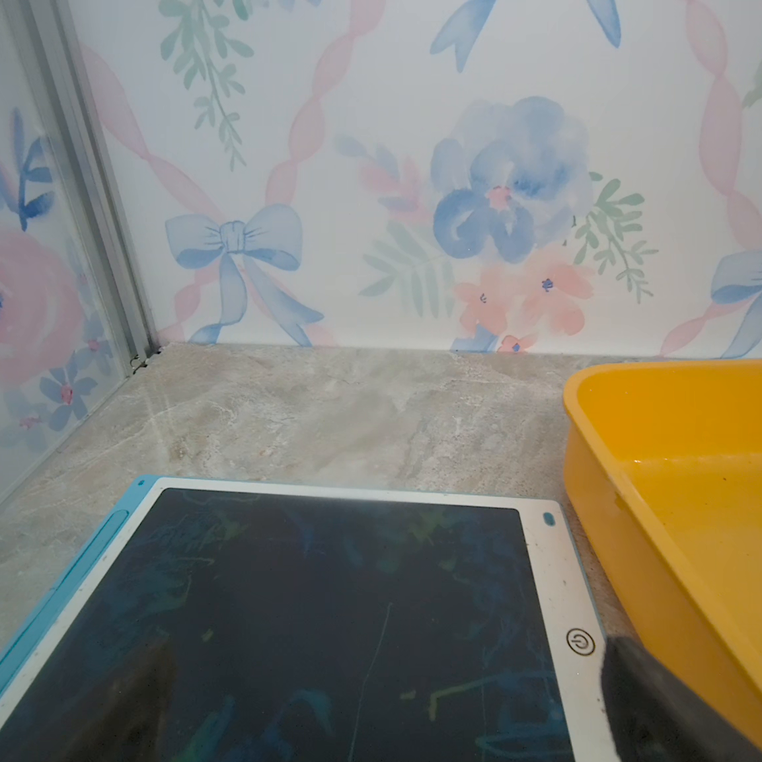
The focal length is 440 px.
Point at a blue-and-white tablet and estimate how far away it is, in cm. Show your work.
Position in the image: (314, 583)
Endpoints: (20, 634), (603, 634)
Size in the image = 603 − 20 = 583 px
Real size ≈ 28.2 cm
Depth = focal length × real size / size in the image = 440 × 28.2 / 583 = 21.3 cm
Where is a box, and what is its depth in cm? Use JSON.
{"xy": [595, 445], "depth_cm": 22.5}
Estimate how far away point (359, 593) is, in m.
0.232
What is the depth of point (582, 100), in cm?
39.0
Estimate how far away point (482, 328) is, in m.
0.487
